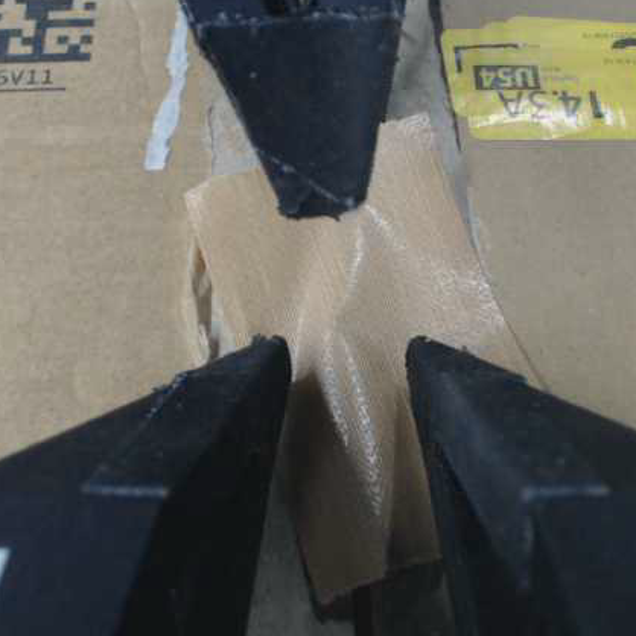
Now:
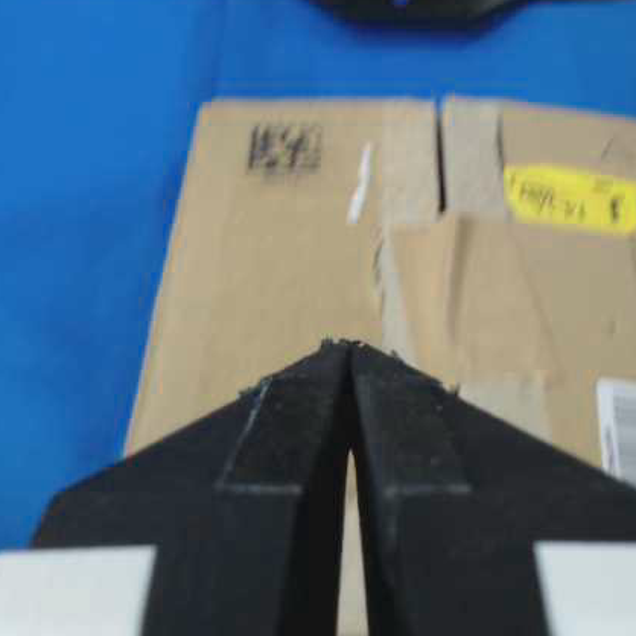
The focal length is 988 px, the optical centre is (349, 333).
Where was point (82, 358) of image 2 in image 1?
out of view
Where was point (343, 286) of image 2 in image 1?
[137, 339]
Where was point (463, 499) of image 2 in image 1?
on the gripper
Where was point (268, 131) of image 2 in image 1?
out of view
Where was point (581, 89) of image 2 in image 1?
out of view
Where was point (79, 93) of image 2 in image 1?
out of view
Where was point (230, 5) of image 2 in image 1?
out of view
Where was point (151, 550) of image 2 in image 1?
on the gripper
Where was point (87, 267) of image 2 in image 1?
out of view
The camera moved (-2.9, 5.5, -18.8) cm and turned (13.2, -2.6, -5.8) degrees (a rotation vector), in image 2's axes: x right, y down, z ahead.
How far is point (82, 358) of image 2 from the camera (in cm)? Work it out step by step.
In image 1: out of view, so can't triangulate
Depth by eye: about 47.5 cm
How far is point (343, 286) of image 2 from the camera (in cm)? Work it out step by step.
In image 1: (137, 339)
Lens distortion: small
Without the rotation = (137, 339) rotated by (-13.2, 2.6, 5.8) degrees = (168, 550)
Parallax in y = 550 - 286 = 264 px
Pixels from centre = 550 - 333 = 217 px
Depth = (focal length * move down - pixels from centre * move ahead) / parallax = (988 * 5.5 - 217 * (-18.8)) / 264 = (5434 - (-4079.6)) / 264 = 9513.6 / 264 = 36.0 cm
